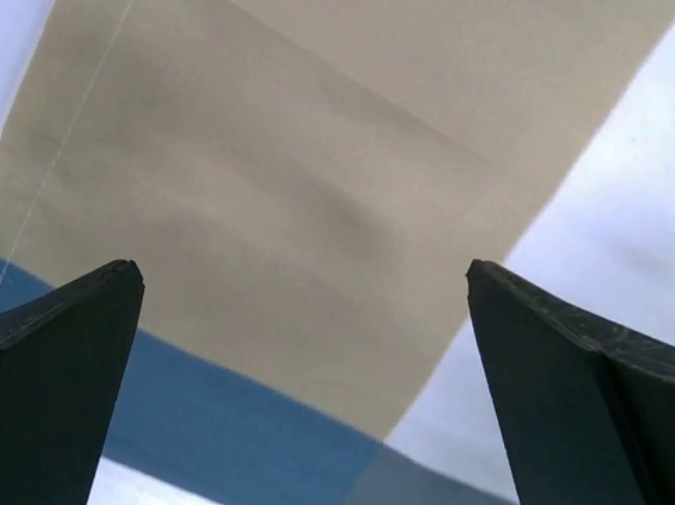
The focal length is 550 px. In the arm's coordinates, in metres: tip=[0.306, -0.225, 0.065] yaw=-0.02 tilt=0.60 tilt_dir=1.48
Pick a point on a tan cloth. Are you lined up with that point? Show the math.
Tan cloth: pixel (362, 65)
Spot straight below the gripper: (301, 216)
Error right in the picture ≈ 0.021 m
Error up in the picture ≈ 0.052 m
Picture right, in the arm's axes = (cos(yaw), sin(yaw)) = (cos(-0.02), sin(-0.02)) = (1.000, -0.020)
Picture up, in the arm's axes = (-sin(yaw), cos(yaw)) = (0.020, 1.000)
Move = error right · picture right + error up · picture up = 0.021 · (1.000, -0.020) + 0.052 · (0.020, 1.000) = (0.022, 0.052) m
Target = tip + move = (0.306, -0.225) + (0.022, 0.052) = (0.328, -0.173) m
Distance to move = √(0.022² + 0.052²) = 0.056 m
Lined up (within 0.02 m)? 0.056 ≥ 0.02, so no
